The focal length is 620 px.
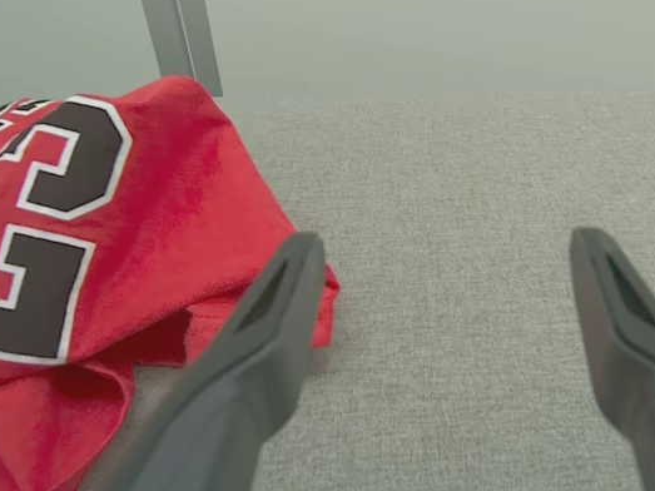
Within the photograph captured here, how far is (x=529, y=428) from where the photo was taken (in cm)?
21.7

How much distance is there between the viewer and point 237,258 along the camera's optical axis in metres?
0.24

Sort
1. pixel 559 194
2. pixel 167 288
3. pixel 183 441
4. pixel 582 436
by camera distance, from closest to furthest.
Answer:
pixel 183 441, pixel 582 436, pixel 167 288, pixel 559 194

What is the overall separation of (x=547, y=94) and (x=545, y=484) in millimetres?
347

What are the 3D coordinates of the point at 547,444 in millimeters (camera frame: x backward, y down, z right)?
(-212, 69, 77)

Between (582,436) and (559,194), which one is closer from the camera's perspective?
(582,436)

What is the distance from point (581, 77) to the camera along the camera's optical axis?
2.477 feet

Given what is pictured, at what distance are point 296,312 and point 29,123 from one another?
195 mm

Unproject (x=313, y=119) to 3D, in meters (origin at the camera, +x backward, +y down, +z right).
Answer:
(-0.437, -0.089, -0.009)

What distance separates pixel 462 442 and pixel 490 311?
0.06 metres

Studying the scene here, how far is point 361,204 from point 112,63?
596mm

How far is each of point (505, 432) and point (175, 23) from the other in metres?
0.70

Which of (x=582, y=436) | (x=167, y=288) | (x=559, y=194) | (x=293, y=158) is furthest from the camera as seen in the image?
(x=293, y=158)

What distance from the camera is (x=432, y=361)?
0.803 feet

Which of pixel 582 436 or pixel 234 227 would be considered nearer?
pixel 582 436

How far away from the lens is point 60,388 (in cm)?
23.1

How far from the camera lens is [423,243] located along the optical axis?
0.30m

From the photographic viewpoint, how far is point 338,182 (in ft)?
1.16

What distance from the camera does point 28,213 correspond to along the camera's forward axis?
0.23 m

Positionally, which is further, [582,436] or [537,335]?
[537,335]

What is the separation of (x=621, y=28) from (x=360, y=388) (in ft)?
2.22

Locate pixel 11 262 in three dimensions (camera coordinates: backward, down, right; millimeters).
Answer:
(-225, 5, -105)

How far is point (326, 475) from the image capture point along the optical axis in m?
0.21
